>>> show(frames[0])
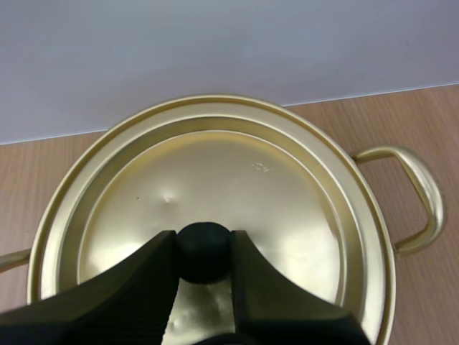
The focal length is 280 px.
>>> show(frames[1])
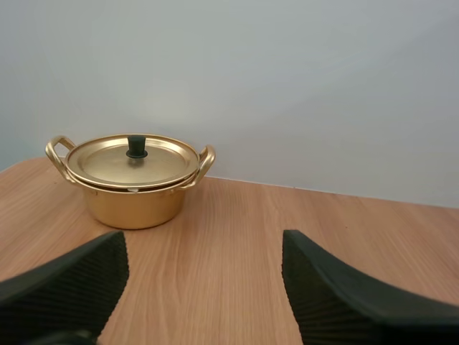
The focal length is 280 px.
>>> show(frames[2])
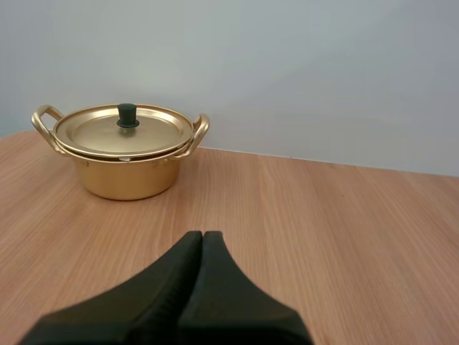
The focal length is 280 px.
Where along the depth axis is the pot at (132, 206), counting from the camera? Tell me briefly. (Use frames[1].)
I'd estimate 33.7 centimetres.
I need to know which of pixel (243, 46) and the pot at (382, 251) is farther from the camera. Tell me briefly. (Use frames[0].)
Pixel (243, 46) is the farther one.
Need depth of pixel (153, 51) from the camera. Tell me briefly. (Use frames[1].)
Depth: 42.1 centimetres.
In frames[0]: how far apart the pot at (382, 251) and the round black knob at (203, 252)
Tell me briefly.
I get 8.1 centimetres.
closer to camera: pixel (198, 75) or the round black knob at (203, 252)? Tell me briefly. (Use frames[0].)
It's the round black knob at (203, 252).
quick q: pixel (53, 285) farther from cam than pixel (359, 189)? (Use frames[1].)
no
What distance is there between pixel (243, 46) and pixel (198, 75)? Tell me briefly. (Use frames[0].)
Roughly 3.7 centimetres in a straight line.
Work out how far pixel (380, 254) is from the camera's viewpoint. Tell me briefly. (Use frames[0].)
About 12.6 centimetres.
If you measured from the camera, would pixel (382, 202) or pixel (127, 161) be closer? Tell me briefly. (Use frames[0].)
It looks like pixel (127, 161) is nearer.
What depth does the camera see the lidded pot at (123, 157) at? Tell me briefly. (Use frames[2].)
Estimated at 30.8 centimetres.
